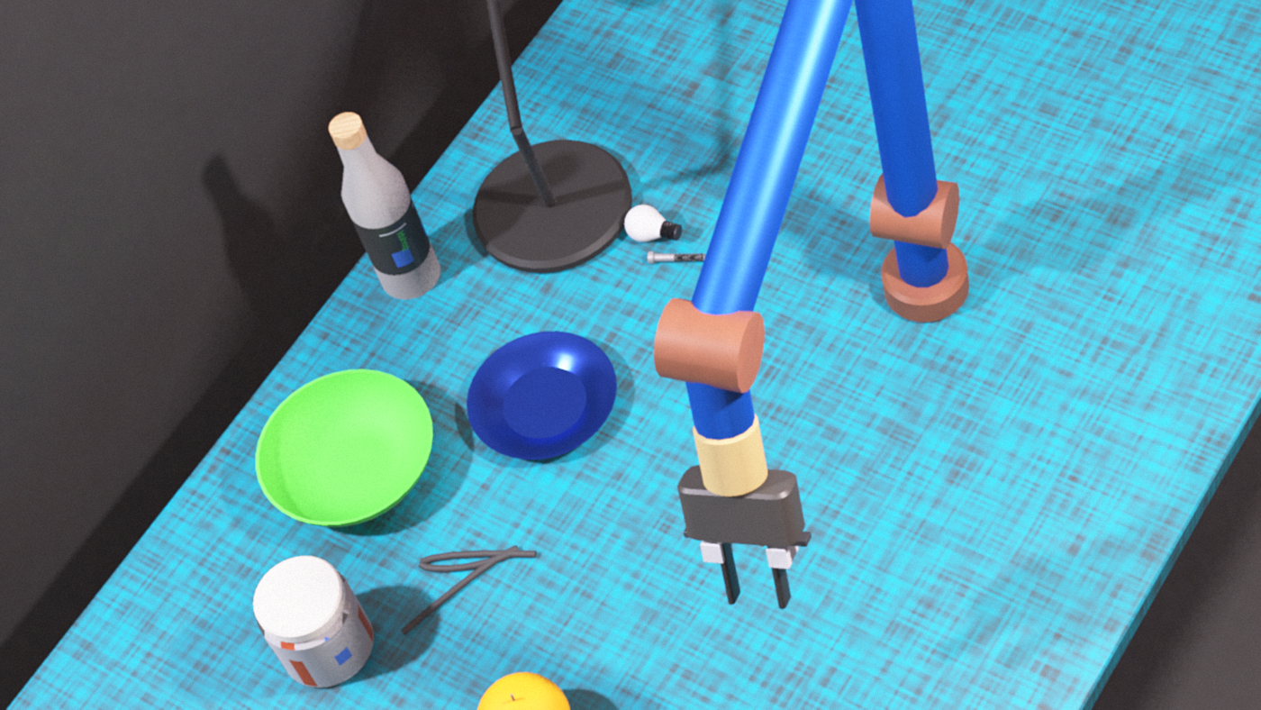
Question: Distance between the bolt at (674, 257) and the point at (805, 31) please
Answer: 0.57 metres

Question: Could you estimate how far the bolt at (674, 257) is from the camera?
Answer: 2.36 metres

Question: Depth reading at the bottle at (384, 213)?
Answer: 2.30 metres

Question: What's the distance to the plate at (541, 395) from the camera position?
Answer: 2.31 metres

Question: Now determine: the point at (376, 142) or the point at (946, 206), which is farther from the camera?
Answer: the point at (376, 142)

